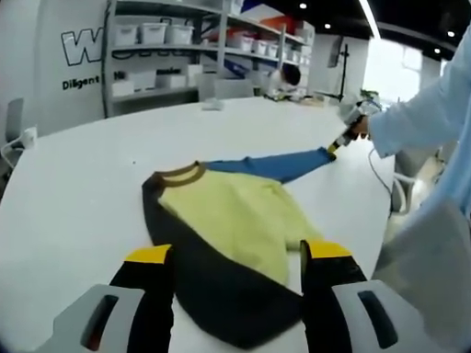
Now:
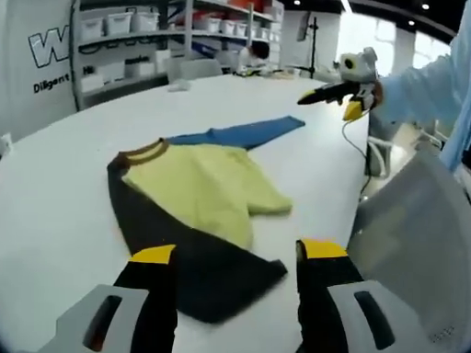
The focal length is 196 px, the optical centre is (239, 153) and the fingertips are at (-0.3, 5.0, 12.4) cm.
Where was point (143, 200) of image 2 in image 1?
[180, 225]
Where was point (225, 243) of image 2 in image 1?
[264, 278]
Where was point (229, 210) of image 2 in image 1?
[267, 244]
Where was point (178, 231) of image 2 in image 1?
[216, 261]
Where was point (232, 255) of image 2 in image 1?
[268, 288]
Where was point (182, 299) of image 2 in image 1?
[215, 323]
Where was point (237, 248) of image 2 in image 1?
[275, 283]
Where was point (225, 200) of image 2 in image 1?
[263, 234]
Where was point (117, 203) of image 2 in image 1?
[152, 225]
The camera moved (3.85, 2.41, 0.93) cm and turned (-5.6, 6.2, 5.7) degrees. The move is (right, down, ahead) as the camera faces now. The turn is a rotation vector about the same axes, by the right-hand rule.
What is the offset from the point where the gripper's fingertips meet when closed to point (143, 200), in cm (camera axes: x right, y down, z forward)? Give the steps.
Same point in image 1: (180, 225)
Lens distortion: too large to triangulate
Depth by eye ~ 26.6 cm
Right of the camera ~ -14.6 cm
Down from the camera ~ 7.1 cm
From the fingertips = (right, down, depth) - fingertips = (-14.6, 7.1, 26.6) - (-0.3, 5.0, 12.4) = (-14.3, 2.1, 14.2) cm
If I closed now, would that point be between the fingertips? no
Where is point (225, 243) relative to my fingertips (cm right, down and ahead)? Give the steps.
Same point in image 1: (264, 278)
Lens distortion: too large to triangulate
Depth by eye ~ 20.8 cm
Right of the camera ~ -1.6 cm
Down from the camera ~ 10.3 cm
From the fingertips = (right, down, depth) - fingertips = (-1.6, 10.3, 20.8) - (-0.3, 5.0, 12.4) = (-1.3, 5.3, 8.4) cm
If I closed now, would that point be between the fingertips? no
